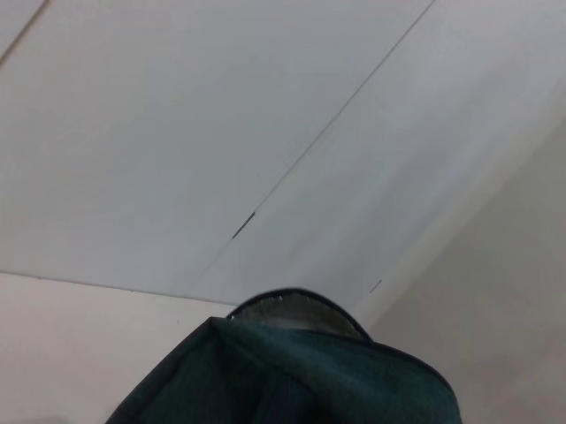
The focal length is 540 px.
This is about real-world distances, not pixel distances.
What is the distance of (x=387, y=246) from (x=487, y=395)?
25.44 inches

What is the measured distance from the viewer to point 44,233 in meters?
0.455

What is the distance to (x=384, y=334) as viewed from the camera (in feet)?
5.442

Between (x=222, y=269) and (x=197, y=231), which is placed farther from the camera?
(x=222, y=269)

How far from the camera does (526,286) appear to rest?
1.529 metres

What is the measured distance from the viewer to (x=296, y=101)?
571 millimetres

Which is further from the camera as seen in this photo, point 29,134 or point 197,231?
point 197,231

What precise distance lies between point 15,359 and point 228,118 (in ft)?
0.892

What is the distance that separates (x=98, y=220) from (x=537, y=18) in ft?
2.508

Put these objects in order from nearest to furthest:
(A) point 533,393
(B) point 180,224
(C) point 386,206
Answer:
1. (B) point 180,224
2. (C) point 386,206
3. (A) point 533,393

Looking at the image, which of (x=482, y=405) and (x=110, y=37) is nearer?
(x=110, y=37)

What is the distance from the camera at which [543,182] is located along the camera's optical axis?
61.32 inches

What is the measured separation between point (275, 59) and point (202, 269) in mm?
294

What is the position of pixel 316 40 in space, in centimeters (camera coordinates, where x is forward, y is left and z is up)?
(52.5, -3.7, 16.9)

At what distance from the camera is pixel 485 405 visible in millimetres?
1511

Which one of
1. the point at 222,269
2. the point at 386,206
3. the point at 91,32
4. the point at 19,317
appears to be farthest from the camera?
the point at 386,206

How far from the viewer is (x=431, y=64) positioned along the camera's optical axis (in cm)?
72.6

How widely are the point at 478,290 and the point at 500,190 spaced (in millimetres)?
299

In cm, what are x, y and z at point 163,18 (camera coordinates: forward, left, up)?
(39.1, 8.2, 14.1)

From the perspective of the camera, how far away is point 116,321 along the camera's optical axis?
529mm

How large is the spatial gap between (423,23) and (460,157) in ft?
1.687

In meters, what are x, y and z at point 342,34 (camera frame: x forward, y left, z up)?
(0.548, -0.066, 0.182)

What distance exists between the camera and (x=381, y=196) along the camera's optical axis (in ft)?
3.096
